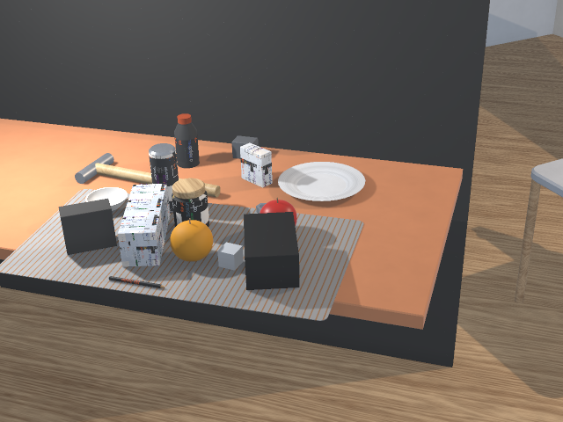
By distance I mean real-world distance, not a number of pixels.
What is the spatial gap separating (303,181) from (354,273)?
0.364 meters

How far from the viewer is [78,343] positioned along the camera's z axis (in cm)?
237.1

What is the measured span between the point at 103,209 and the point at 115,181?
29.2 cm

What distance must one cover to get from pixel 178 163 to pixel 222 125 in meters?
0.330

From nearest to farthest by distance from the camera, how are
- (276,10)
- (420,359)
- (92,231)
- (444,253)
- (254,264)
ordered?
(254,264) → (92,231) → (276,10) → (444,253) → (420,359)

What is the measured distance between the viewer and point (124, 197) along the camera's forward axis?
162.7cm

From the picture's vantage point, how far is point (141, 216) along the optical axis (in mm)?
1445

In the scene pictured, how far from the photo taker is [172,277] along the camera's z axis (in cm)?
139.4

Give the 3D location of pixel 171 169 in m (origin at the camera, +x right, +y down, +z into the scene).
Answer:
(-0.217, -0.082, 1.554)

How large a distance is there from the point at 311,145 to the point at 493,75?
2.601 meters

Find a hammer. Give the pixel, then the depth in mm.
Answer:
[125, 173], 1720 mm

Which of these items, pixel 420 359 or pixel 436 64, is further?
pixel 420 359

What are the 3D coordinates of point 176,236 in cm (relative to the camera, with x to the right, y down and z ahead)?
(-18.6, 4.6, 140.3)

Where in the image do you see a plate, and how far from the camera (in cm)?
[321, 181], 169.8 cm

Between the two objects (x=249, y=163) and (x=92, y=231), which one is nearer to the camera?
(x=92, y=231)

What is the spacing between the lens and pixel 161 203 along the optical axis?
1487 mm

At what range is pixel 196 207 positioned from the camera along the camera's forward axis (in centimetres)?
148.7

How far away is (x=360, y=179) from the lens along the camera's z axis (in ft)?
5.512

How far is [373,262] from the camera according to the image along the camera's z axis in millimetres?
1422
